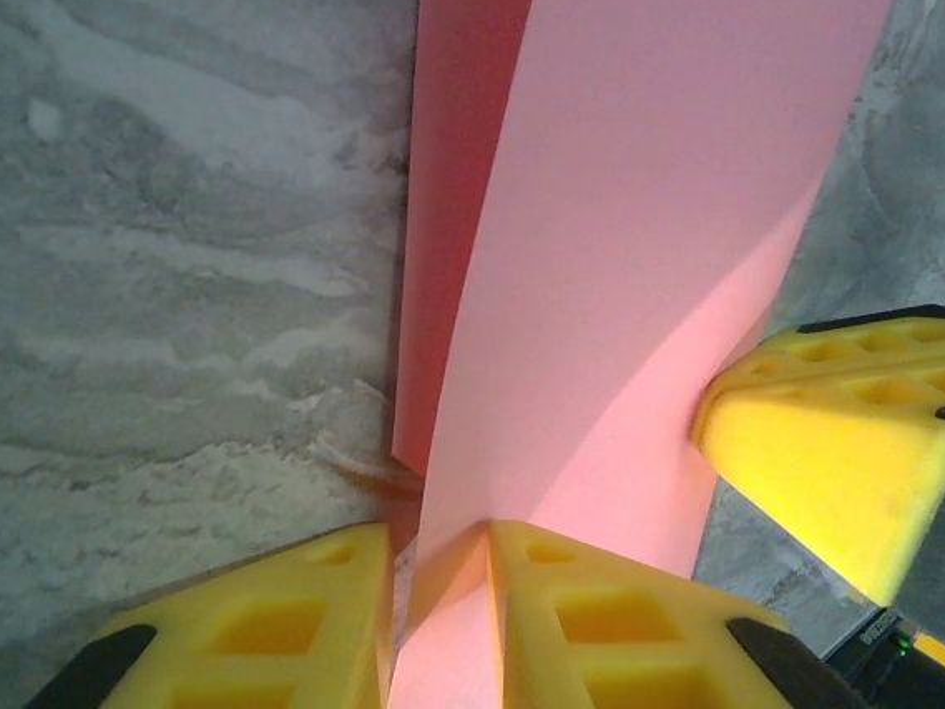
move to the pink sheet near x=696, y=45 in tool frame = right 4 cm, up 7 cm, forward 3 cm
